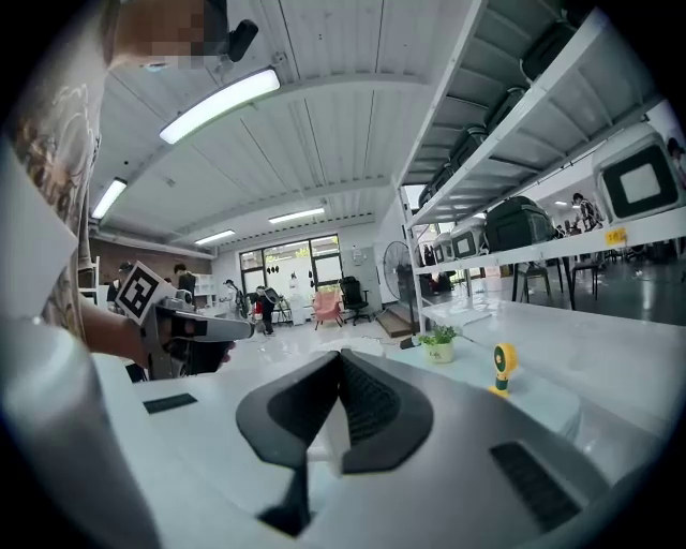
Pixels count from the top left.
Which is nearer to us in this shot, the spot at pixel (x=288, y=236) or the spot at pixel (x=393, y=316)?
The spot at pixel (x=393, y=316)
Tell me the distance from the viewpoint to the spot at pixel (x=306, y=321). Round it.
4.5 m
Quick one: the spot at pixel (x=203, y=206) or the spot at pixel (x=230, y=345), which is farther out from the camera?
The spot at pixel (x=203, y=206)
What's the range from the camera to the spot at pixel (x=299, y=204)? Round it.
3.4 m
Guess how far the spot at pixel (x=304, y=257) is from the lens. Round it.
4.6 m
